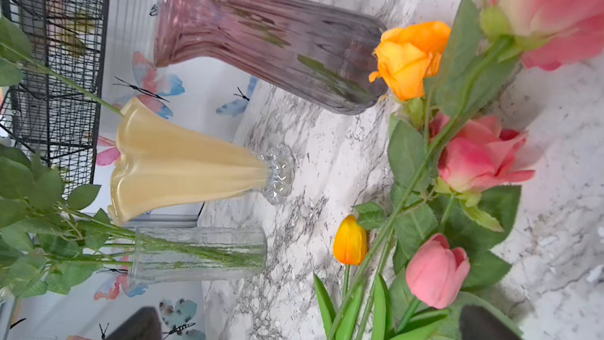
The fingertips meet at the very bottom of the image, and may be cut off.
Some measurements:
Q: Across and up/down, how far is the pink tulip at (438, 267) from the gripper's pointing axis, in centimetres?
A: Right 9.1 centimetres and down 7.5 centimetres.
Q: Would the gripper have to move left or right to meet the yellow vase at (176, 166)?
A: Left.
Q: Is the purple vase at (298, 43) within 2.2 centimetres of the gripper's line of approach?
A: No.
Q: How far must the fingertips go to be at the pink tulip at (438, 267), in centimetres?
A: 15.3 centimetres.
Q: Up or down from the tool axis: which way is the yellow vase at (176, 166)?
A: Down.
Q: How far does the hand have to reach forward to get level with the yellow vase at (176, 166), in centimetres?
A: 26.0 centimetres.
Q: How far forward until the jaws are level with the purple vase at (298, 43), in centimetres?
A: 22.9 centimetres.
